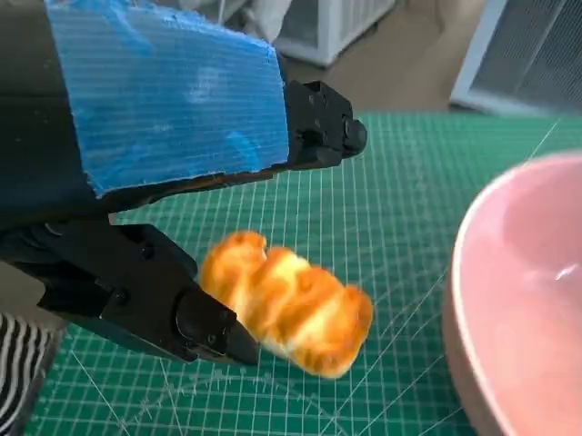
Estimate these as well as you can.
Question: Need depth of the surface at column 517, row 348 from the camera.
Options: 216 mm | 467 mm
Answer: 216 mm

Question: How far back from the lens is the long bread at pixel column 286, row 303?
Options: 139 mm | 199 mm
Answer: 199 mm

Question: Quick one: depth of the surface at column 486, row 203?
Options: 22 mm | 178 mm | 44 mm | 88 mm
Answer: 178 mm

